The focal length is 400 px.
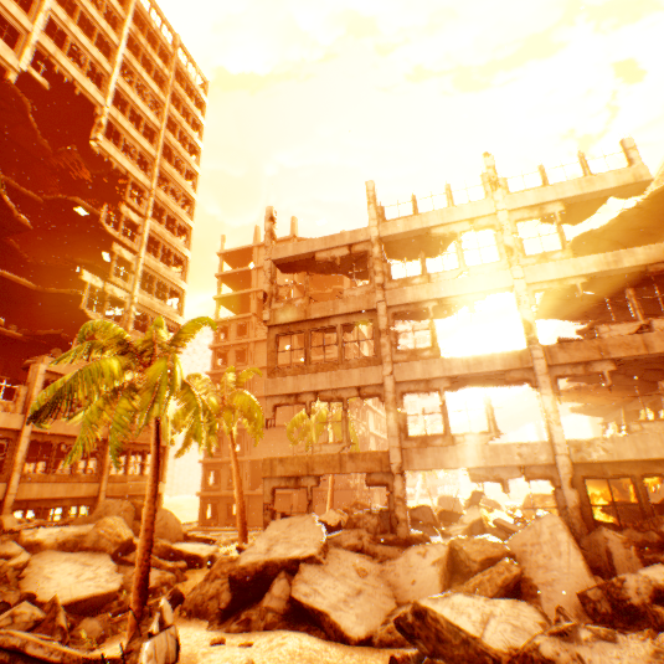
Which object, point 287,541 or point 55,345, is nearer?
point 287,541

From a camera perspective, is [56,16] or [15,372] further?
[15,372]

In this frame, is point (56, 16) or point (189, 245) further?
point (189, 245)

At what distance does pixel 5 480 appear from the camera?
1787 centimetres

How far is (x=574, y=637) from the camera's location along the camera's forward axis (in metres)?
3.34

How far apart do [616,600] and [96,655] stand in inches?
384

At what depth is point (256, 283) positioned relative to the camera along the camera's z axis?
46575 millimetres

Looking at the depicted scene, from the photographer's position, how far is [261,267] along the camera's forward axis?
1857 inches

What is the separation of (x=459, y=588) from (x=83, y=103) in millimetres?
33376

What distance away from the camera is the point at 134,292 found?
26518 mm

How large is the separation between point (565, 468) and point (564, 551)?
2.78 m

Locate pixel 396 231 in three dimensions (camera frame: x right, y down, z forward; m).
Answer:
(2.69, -4.24, 16.48)

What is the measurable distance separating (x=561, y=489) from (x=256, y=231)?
145 ft

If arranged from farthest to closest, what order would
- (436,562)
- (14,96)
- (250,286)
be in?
(250,286) → (14,96) → (436,562)

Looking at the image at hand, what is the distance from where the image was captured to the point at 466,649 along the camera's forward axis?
475 centimetres

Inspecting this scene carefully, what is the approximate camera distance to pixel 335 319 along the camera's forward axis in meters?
16.2

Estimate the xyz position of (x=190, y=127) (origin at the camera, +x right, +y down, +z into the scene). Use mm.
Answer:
(-13084, -19018, 36061)

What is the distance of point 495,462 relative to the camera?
1263cm

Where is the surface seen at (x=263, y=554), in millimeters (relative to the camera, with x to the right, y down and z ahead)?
(-1866, 6034, 11035)

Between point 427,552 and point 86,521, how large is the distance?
14400 mm

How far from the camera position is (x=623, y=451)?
11.7 metres

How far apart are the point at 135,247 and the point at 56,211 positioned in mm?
5828

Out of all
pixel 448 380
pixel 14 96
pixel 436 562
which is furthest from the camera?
pixel 14 96
